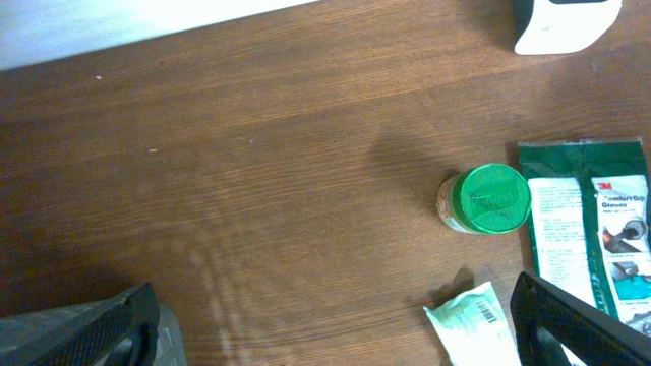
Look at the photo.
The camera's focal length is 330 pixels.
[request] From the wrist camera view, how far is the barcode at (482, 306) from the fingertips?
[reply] 31.6 cm
